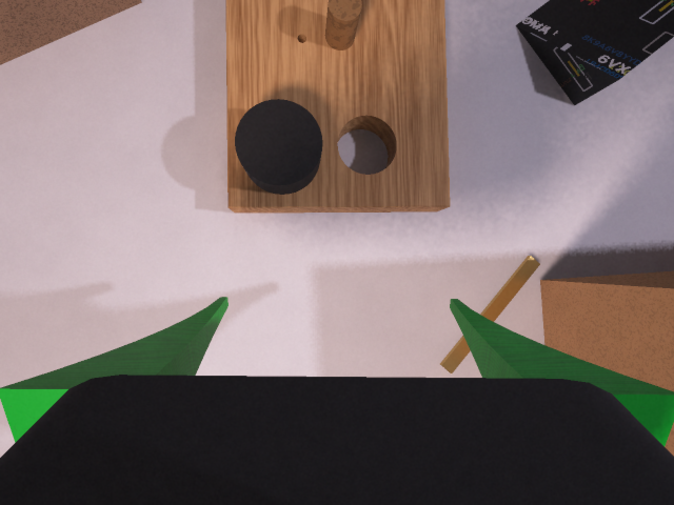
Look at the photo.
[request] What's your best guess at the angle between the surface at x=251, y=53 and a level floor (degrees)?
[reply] 0
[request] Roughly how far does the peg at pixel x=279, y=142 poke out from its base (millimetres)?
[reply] 24
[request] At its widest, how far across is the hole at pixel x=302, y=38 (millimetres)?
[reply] 5
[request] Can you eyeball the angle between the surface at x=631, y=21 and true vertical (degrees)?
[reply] 61
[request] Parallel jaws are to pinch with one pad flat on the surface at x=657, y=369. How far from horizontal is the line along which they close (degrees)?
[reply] 0
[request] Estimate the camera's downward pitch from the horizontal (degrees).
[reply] 85
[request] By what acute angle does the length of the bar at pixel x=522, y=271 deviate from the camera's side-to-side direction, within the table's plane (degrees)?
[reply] 49
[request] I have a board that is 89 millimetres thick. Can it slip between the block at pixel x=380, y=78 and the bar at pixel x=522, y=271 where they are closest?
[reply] No.
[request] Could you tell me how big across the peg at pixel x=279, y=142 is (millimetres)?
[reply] 41
